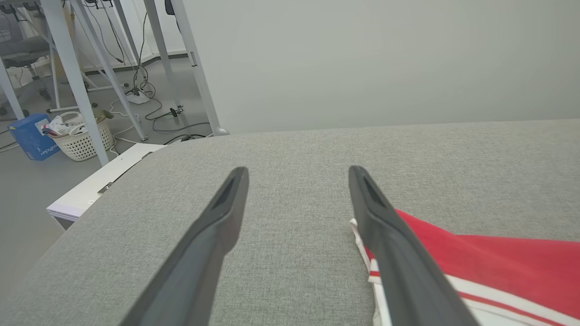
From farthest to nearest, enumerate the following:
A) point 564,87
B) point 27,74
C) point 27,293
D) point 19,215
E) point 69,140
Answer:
point 27,74
point 69,140
point 19,215
point 564,87
point 27,293

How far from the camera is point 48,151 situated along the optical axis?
1316mm

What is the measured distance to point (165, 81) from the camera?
7.101ft

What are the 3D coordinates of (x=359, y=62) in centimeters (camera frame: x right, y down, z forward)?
(15.5, -22.5, 55.6)

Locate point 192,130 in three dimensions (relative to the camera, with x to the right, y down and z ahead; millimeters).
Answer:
(-515, -172, 1327)

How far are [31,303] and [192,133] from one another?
3.734 ft

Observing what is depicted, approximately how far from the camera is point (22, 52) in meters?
1.776

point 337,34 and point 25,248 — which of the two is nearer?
point 337,34

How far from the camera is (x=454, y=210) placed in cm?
23.9

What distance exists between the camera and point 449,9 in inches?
18.46

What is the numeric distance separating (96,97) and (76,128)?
120.0cm

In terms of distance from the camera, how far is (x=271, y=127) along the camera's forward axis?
699 millimetres

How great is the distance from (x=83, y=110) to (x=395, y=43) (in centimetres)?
105.6

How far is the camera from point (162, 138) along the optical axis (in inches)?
51.86

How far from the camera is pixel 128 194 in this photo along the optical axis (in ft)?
1.137

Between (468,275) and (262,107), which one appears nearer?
(468,275)

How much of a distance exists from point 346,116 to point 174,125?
1133 millimetres

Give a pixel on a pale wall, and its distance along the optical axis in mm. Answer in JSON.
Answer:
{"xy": [371, 46], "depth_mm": 532}
